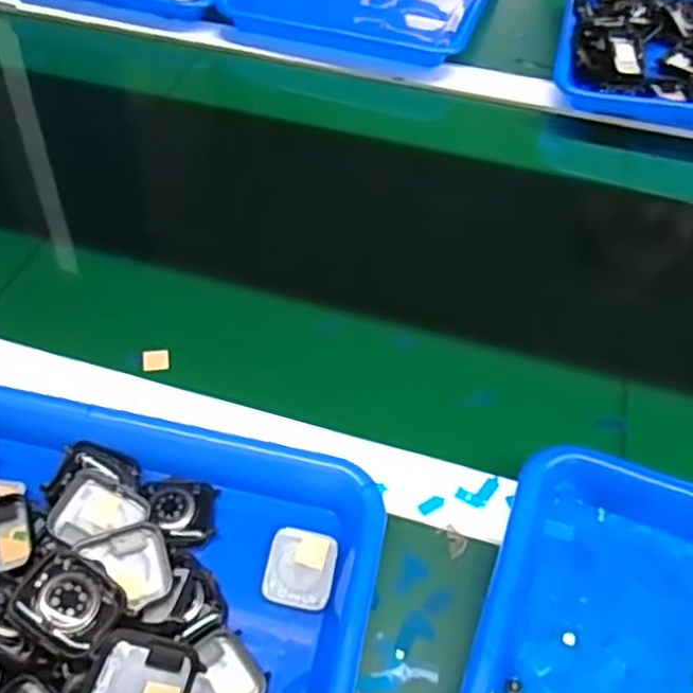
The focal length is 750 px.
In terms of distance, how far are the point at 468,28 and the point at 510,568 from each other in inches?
20.86

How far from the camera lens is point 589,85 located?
660 mm

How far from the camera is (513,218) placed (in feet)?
3.352

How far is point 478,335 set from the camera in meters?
1.072

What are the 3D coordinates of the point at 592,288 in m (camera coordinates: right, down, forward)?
(0.345, -0.081, 1.067)

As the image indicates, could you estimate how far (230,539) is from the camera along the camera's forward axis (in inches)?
15.24

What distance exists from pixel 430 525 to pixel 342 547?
0.053 meters

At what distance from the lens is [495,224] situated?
1031mm

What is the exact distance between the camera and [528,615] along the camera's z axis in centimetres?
37.0

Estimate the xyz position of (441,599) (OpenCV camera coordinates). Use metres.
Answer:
(0.047, 0.126, 0.378)

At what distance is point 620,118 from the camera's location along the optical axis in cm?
64.9

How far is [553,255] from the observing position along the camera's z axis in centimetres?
105.0

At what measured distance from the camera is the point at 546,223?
3.378ft

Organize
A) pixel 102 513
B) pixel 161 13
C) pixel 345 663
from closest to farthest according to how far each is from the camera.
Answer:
1. pixel 345 663
2. pixel 102 513
3. pixel 161 13

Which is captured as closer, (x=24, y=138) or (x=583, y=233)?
(x=24, y=138)

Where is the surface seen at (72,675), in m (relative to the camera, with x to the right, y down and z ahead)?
(-0.119, 0.142, 0.322)

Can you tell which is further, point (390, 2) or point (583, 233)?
point (583, 233)

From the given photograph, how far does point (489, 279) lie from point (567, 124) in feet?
1.280

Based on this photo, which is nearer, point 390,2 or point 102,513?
point 102,513

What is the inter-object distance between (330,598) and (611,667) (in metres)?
0.134

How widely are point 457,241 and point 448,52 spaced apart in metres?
0.385

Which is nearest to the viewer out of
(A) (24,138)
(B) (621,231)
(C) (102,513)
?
(C) (102,513)

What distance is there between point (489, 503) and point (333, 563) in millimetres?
95
